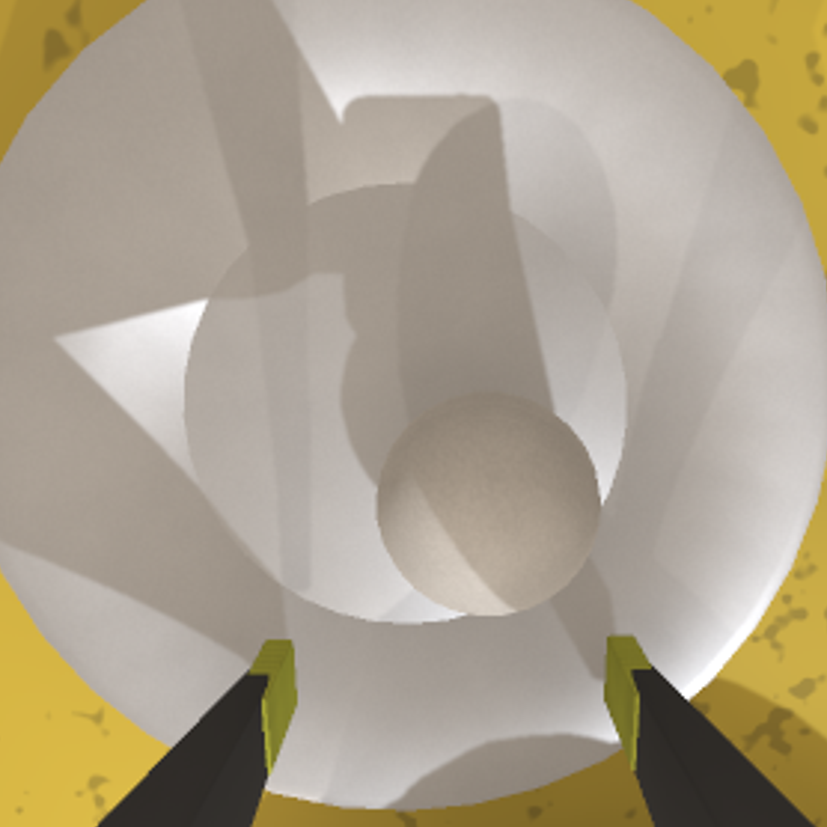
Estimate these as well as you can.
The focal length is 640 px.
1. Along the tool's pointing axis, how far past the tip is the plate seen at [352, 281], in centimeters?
1.5
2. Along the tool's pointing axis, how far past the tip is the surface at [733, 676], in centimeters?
1.9
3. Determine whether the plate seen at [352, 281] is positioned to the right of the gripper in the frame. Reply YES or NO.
NO.
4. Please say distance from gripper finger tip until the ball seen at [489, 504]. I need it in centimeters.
5.0
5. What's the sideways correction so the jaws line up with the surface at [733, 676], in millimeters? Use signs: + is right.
67
